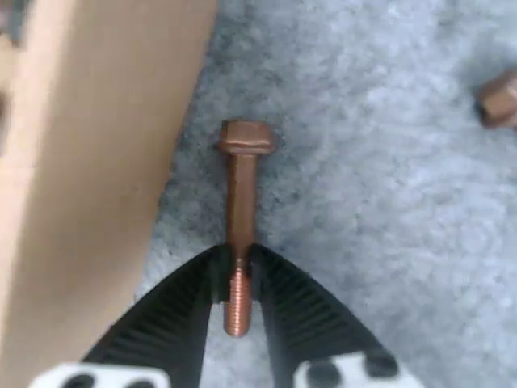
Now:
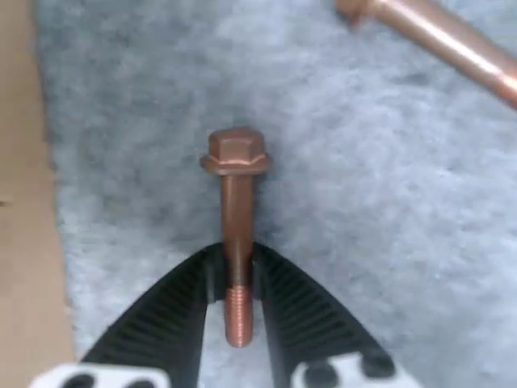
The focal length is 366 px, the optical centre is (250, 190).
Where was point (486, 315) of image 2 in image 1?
out of view
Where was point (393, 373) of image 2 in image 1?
on the gripper
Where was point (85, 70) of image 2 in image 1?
[235, 97]
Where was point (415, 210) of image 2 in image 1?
[494, 302]
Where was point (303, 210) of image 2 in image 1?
[390, 275]
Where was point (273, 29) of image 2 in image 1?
[416, 108]
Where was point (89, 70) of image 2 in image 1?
[239, 98]
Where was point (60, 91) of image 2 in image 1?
[206, 108]
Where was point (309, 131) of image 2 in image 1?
[420, 203]
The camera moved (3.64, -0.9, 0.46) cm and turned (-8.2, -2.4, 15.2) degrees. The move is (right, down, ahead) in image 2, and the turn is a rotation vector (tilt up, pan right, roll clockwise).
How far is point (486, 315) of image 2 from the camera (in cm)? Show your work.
Match in image 1: out of view, so can't triangulate
Depth by eye ≈ 11.8 cm
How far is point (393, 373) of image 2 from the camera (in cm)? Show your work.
Match in image 1: it moves with the camera, so can't triangulate
Depth by eye ≈ 7.3 cm
